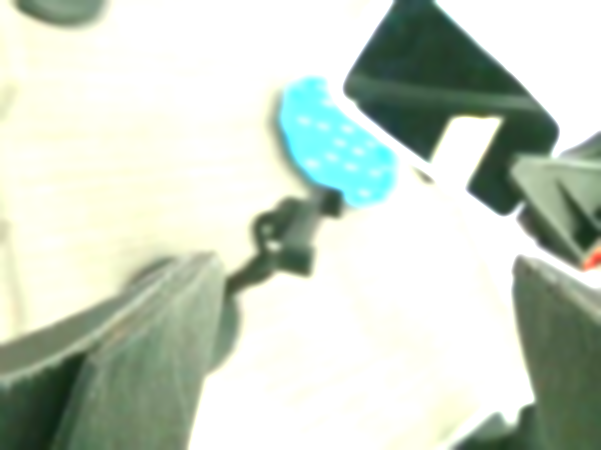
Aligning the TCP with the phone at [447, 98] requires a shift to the right.
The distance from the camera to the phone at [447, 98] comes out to 28.7 cm.
